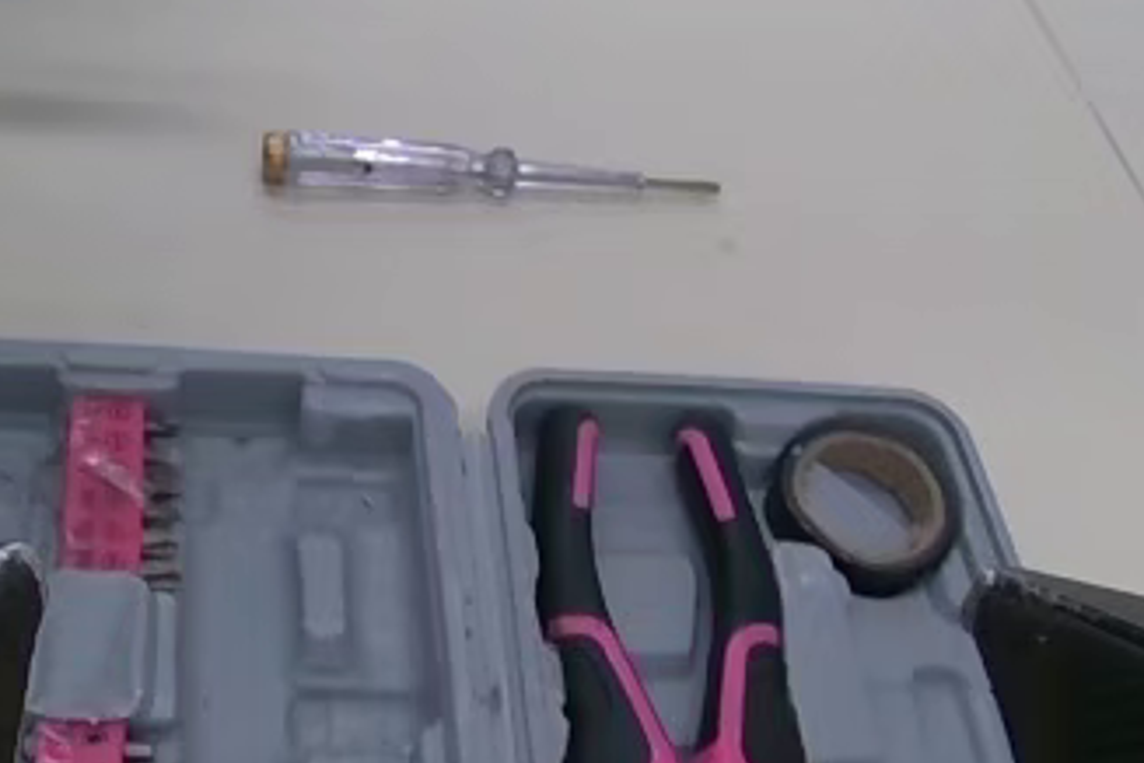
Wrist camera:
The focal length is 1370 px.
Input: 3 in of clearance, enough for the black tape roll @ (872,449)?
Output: Yes
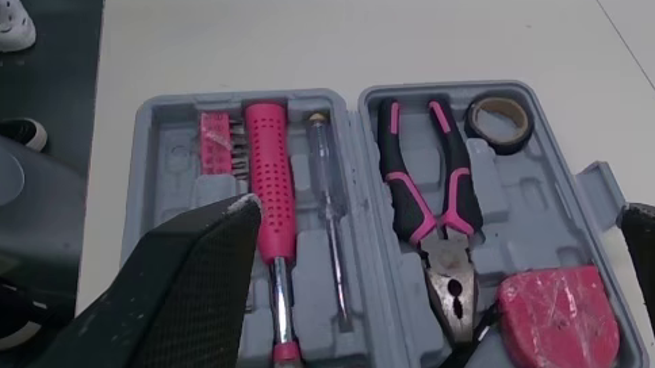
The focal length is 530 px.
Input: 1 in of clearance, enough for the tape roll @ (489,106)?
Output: No
